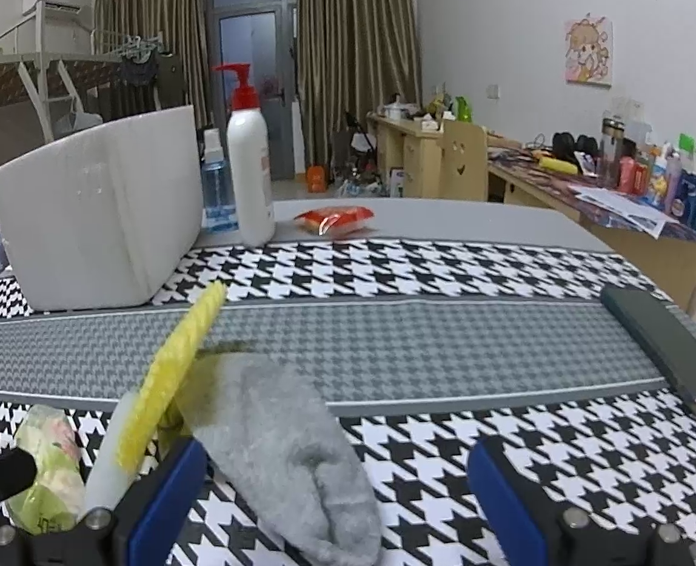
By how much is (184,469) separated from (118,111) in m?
4.190

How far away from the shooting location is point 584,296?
0.298m

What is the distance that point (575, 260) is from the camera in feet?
1.211

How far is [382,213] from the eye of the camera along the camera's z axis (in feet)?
1.532

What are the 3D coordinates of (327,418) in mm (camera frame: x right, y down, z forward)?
(-8, 57, 149)

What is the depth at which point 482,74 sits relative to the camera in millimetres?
1983

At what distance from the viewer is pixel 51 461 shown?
116 mm

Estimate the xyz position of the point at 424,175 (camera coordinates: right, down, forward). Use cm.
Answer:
(36.5, -52.5, 171.2)

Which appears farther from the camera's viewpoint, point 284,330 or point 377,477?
point 284,330

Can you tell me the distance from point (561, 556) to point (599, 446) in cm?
13.9

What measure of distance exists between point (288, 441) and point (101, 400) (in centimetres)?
14.2

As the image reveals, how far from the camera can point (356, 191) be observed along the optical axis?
2465 millimetres

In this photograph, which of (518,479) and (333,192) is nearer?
(518,479)

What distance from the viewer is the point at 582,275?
0.337 meters

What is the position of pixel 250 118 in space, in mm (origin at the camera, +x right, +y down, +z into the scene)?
(-91, -160, 324)

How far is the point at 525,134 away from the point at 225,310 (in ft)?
6.043

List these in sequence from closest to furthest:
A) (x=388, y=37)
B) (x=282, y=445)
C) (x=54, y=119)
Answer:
(x=282, y=445) < (x=54, y=119) < (x=388, y=37)

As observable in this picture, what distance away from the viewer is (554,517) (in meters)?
0.063

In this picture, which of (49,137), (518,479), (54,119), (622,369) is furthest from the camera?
(54,119)

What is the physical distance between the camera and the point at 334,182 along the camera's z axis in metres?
3.477

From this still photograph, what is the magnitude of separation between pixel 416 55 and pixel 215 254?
3.628m

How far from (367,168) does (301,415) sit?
299.3cm

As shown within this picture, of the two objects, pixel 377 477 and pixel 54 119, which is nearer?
pixel 377 477
